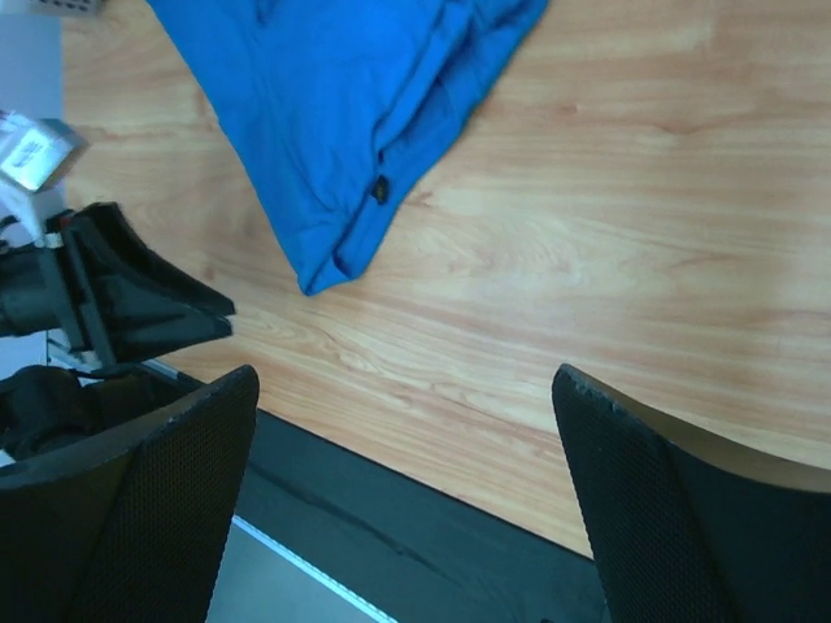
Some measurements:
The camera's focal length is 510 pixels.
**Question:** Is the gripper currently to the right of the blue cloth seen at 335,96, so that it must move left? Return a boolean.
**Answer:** True

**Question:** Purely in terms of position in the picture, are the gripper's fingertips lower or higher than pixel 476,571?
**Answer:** Higher

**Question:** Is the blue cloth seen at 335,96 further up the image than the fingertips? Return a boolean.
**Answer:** True

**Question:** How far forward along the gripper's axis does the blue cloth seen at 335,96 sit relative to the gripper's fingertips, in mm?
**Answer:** 284

